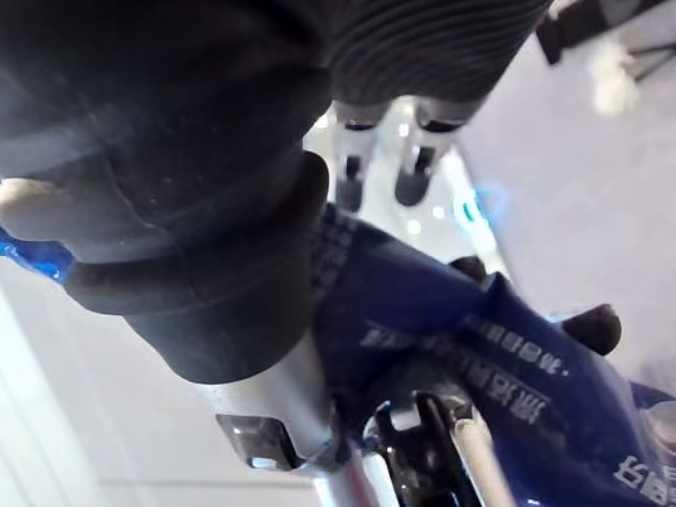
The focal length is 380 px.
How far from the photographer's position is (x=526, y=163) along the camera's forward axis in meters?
0.534

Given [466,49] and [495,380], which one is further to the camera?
[495,380]

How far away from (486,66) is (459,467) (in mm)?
107

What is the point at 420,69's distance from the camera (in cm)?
9.3

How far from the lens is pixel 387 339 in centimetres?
13.6

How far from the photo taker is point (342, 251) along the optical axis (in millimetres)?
125

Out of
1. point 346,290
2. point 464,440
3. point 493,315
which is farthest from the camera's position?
point 493,315

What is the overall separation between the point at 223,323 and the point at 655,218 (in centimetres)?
58.4

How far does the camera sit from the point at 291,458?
0.109m

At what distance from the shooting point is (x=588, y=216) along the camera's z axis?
518 mm

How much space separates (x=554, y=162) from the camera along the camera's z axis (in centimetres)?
51.9

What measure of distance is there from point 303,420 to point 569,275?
1.824 ft

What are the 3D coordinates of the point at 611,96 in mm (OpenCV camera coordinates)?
(326, -188, 470)

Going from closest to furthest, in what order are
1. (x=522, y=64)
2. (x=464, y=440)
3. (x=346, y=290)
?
(x=464, y=440)
(x=346, y=290)
(x=522, y=64)

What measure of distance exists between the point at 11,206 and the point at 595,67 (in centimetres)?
58.7

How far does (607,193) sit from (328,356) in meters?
0.517

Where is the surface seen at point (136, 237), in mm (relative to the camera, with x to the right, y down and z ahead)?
(-33, -3, 60)

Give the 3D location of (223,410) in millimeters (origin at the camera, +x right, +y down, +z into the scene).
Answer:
(-29, 40, 96)

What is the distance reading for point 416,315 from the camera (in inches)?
5.63

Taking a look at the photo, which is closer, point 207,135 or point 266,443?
point 207,135

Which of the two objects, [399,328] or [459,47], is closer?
[459,47]

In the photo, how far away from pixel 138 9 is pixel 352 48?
51 mm

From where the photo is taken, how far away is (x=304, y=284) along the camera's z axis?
0.087 meters
